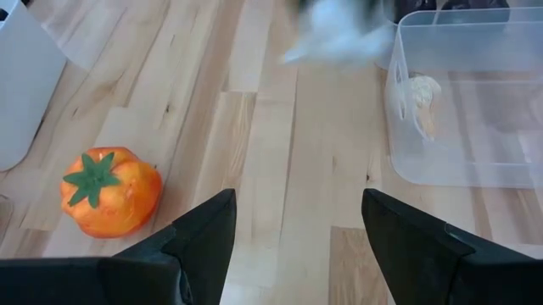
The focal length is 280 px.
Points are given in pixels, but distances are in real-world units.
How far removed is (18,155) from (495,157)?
0.493 meters

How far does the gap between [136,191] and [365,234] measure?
196 mm

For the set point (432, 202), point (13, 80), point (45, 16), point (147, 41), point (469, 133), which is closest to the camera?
point (432, 202)

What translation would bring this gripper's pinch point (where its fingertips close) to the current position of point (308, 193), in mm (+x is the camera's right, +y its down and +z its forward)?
(22, 17, 150)

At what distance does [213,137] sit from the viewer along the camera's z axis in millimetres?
297

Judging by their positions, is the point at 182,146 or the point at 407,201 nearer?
the point at 407,201

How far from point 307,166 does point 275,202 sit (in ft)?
0.158

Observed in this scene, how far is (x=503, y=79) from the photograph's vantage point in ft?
0.972

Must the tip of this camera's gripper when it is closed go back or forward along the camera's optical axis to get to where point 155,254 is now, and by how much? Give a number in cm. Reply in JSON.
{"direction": "back", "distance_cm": 5.0}

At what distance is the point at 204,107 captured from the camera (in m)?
0.317

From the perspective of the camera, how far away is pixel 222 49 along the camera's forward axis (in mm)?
356

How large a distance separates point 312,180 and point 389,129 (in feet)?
0.320

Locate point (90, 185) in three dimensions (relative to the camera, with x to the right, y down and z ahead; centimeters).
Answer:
(-14.5, 2.3, 21.5)

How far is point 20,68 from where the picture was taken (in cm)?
30.3

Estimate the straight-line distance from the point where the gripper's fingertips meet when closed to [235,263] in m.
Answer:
0.154

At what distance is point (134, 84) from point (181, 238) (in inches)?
13.16

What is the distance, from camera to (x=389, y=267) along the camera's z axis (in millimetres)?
86

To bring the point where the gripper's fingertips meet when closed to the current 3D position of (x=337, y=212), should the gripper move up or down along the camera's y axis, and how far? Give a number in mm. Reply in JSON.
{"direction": "down", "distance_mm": 32}

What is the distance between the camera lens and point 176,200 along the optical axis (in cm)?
26.9

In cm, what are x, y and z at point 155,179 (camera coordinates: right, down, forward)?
(-10.5, 2.1, 24.3)

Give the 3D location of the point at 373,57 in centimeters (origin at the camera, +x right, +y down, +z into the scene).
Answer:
(11.9, -11.8, 32.7)

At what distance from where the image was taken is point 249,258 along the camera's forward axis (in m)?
0.238

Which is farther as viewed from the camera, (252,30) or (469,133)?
(252,30)

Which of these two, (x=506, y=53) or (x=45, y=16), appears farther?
(x=45, y=16)

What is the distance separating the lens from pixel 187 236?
0.222 feet

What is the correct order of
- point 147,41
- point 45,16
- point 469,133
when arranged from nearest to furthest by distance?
1. point 469,133
2. point 147,41
3. point 45,16

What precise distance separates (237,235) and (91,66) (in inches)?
12.18
